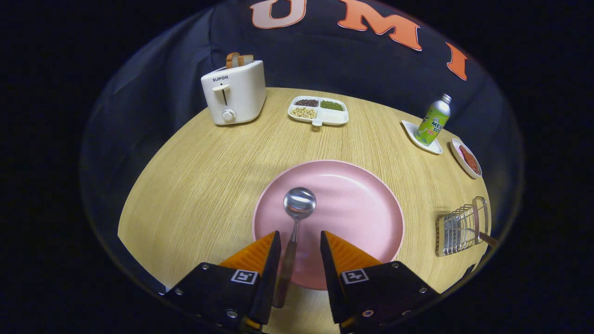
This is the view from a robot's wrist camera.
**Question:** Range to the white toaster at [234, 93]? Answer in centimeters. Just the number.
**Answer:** 26.1

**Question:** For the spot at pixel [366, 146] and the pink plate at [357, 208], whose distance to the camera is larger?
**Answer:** spot at pixel [366, 146]

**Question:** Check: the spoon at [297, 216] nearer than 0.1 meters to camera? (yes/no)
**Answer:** no

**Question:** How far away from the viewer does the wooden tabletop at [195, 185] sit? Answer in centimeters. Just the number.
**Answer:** 23.2

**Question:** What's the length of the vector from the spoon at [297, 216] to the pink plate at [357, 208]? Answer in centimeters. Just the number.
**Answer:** 8.9

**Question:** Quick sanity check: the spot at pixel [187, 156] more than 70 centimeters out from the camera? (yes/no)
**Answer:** no

